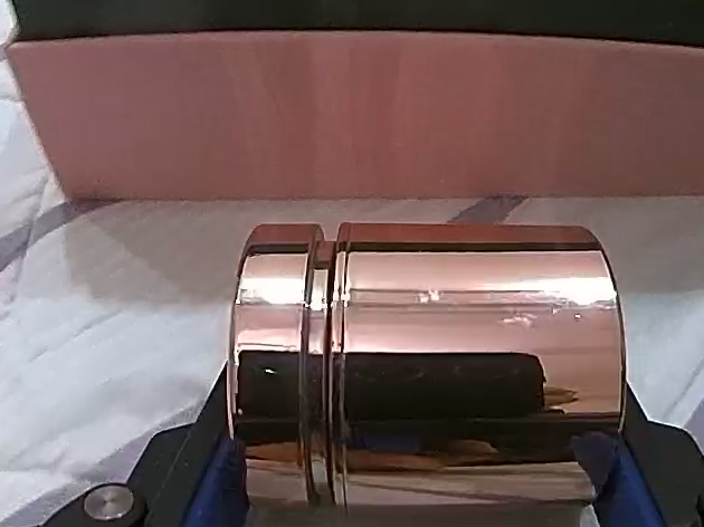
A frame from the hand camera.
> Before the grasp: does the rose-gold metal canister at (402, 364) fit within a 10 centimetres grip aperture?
yes
